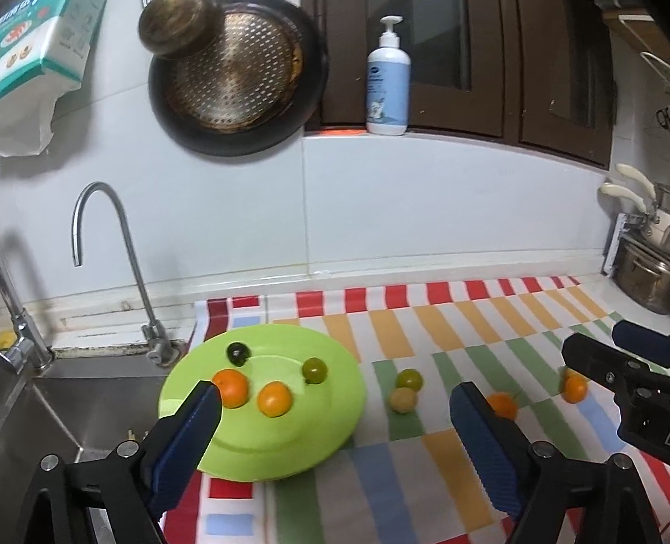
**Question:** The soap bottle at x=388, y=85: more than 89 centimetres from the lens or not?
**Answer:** No.

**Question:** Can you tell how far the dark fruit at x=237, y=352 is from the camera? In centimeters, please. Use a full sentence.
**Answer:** In camera coordinates, the dark fruit at x=237, y=352 has a depth of 34.3 centimetres.

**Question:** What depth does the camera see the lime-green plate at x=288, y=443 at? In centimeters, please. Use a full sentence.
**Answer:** The lime-green plate at x=288, y=443 sits 25.2 centimetres from the camera.

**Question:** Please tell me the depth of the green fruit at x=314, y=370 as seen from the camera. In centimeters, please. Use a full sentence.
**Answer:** The z-distance from the camera to the green fruit at x=314, y=370 is 31.7 centimetres.

